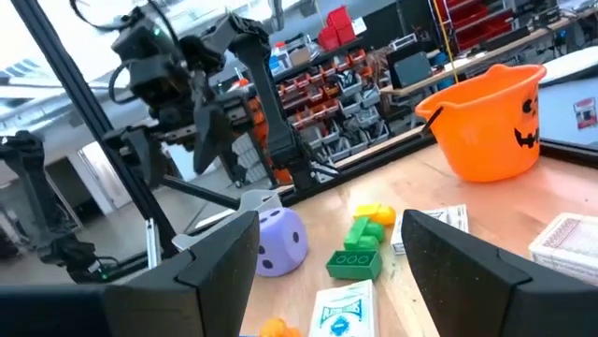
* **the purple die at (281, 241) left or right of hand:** Left
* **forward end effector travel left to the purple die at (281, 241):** 27.7cm
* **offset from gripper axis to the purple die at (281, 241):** 3.8cm left, 19.4cm down
